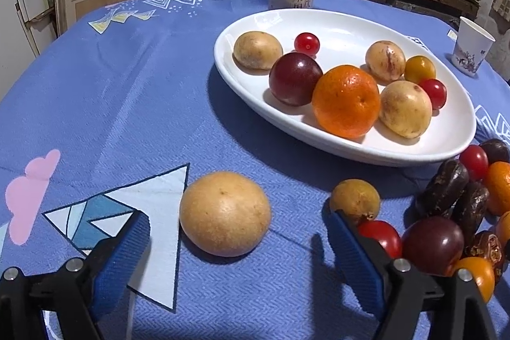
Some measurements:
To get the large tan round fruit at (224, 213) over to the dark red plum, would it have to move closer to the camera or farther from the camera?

farther

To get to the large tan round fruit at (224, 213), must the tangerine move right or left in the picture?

left

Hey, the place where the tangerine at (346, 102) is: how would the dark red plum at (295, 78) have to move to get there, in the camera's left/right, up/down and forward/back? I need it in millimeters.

right: 24 millimeters; down: 20 millimeters; back: 26 millimeters

